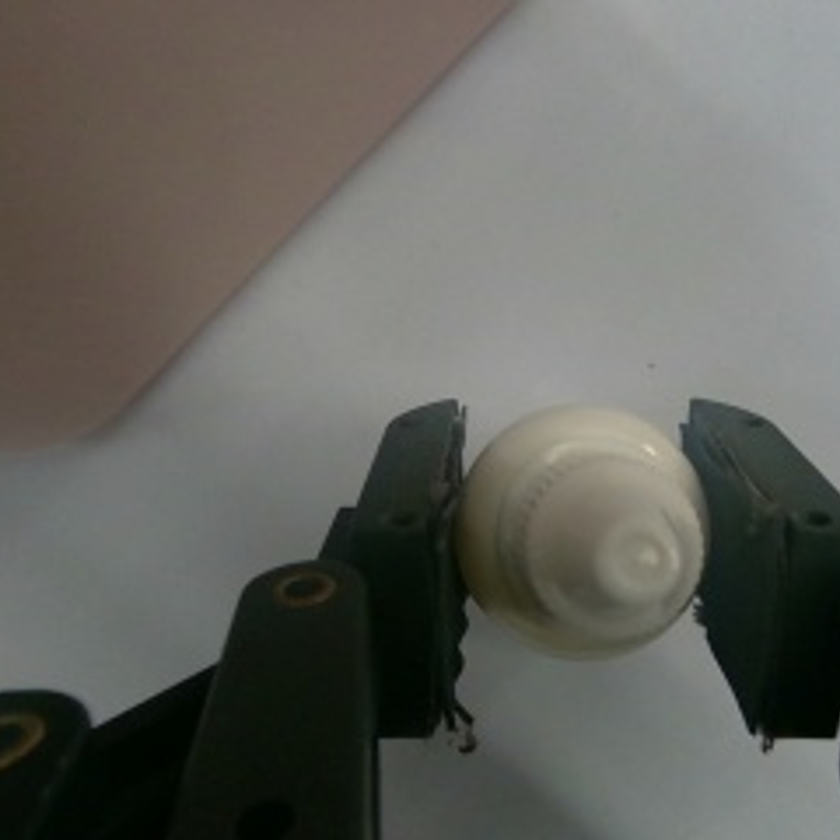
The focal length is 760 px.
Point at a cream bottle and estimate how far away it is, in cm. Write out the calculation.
Pixel: (579, 530)
Edge pixels: (460, 533), (705, 533)
Apparent size = 705 − 460 = 245 px
Real size ≈ 2.6 cm
Distance from the camera = focal length × real size ÷ apparent size = 760 × 2.6 ÷ 245 = 8.1 cm
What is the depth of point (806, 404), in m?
0.145
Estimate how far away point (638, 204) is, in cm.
14.6
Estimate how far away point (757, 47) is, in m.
0.150
